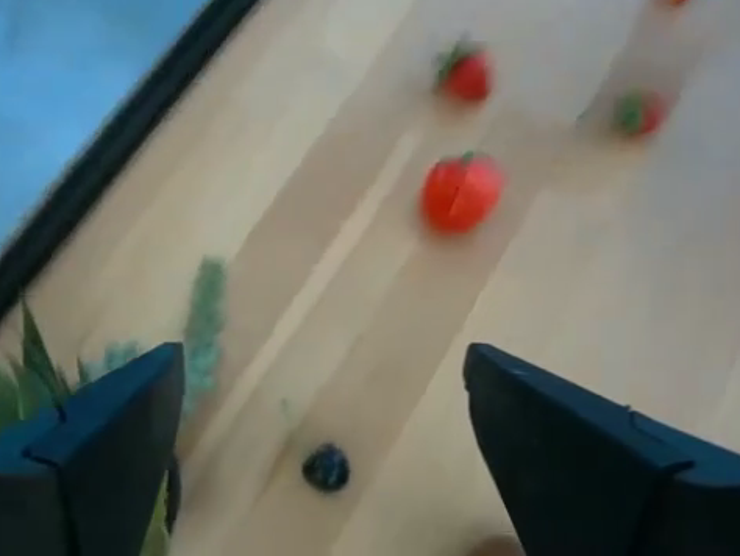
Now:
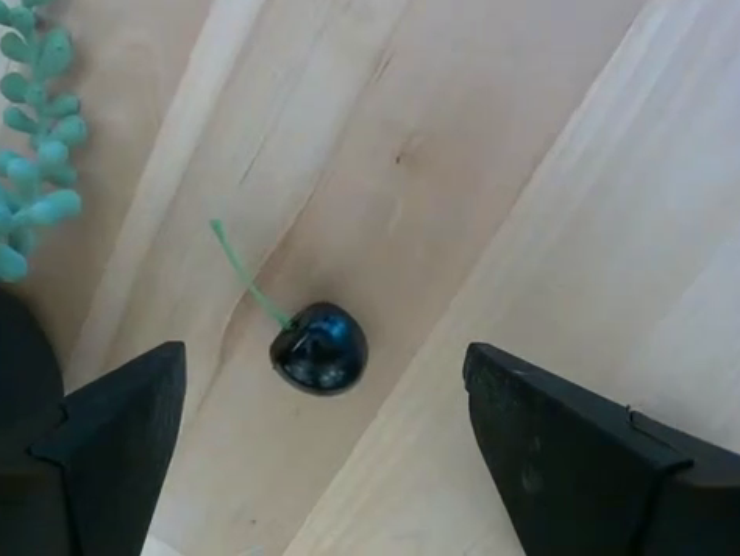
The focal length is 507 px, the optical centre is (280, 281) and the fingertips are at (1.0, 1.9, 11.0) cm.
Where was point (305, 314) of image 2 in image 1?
[321, 447]
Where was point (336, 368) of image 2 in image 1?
[337, 472]
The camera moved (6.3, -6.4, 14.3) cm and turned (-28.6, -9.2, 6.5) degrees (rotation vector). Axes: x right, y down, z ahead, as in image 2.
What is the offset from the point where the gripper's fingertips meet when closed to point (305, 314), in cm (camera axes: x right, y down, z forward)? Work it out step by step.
Match in image 1: (321, 447)
Lens distortion: small
Without the rotation = (321, 447) rotated by (28.6, 9.2, -6.5) degrees = (408, 178)
Disparity in y = 178 - 314 = -136 px
Pixels from centre = 178 - 281 = -103 px
Depth = (focal length * move down - pixels from centre * move ahead) / disparity = (507 * (-6.4) - (-103) * 14.3) / (-136) = (-3244.8 - (-1472.9)) / (-136) = -1771.9 / (-136) = 13.0 cm
Right of the camera = (x - centre x) * depth / focal length = (305 - 280) * 13.0 / 507 = 0.6 cm
Down from the camera = (y - centre y) * depth / focal length = (314 - 281) * 13.0 / 507 = 0.8 cm
From the fingertips = (right, down, depth) - fingertips = (0.6, 0.8, 13.0) - (1.0, 1.9, 11.0) = (-0.4, -1.1, 2.0) cm
Between the fingers? no
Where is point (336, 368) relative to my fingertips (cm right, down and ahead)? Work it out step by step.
Match in image 1: (337, 472)
Lens distortion: small
Without the rotation = (337, 472) rotated by (28.6, 9.2, -6.5) degrees = (425, 200)
Disparity in y = 200 - 368 = -168 px
Pixels from centre = 200 - 281 = -81 px
Depth = (focal length * move down - pixels from centre * move ahead) / disparity = (507 * (-6.4) - (-81) * 14.3) / (-168) = (-3244.8 - (-1158.3)) / (-168) = -2086.5 / (-168) = 12.4 cm
Right of the camera = (x - centre x) * depth / focal length = (336 - 280) * 12.4 / 507 = 1.4 cm
Down from the camera = (y - centre y) * depth / focal length = (368 - 281) * 12.4 / 507 = 2.1 cm
From the fingertips = (right, down, depth) - fingertips = (1.4, 2.1, 12.4) - (1.0, 1.9, 11.0) = (0.4, 0.2, 1.4) cm
Between the fingers? maybe
